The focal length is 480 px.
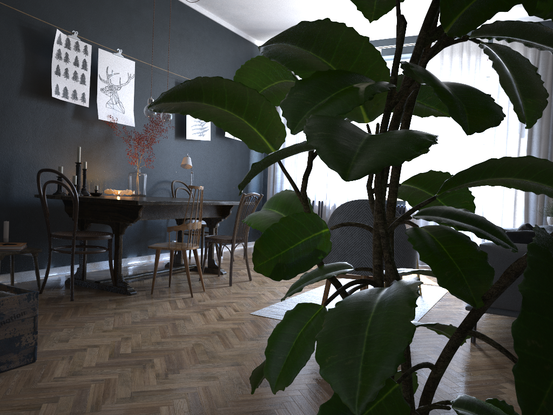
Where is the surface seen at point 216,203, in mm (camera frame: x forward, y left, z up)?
(4161, 523, 102)

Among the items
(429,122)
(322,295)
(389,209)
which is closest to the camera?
(389,209)

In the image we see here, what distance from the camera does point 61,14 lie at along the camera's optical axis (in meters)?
4.12

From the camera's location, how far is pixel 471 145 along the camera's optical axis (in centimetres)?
570

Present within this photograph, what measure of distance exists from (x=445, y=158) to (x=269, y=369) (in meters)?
5.66

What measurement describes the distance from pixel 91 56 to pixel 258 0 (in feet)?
6.80

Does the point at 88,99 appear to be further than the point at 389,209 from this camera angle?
Yes

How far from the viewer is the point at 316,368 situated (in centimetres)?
228

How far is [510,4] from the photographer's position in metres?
0.65

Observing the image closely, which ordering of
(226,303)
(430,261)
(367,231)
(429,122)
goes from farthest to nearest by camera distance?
(429,122) → (226,303) → (367,231) → (430,261)

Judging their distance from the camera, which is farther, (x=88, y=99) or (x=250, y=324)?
(x=88, y=99)

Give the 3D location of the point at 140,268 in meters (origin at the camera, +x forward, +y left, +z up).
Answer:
(4.85, 1.37, -0.54)

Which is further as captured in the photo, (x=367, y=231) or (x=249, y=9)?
(x=249, y=9)

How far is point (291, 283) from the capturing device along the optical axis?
4.41 meters

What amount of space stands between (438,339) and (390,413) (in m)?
2.44

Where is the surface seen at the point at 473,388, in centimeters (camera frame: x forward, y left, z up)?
(211, -87, -77)

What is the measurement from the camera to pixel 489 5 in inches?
25.2

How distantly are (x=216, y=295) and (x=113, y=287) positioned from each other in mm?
793

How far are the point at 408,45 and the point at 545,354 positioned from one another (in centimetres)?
634

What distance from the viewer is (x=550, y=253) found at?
1.26 ft

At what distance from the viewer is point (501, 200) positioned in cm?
561

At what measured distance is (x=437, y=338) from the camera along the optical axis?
113 inches

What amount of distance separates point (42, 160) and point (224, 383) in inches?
115
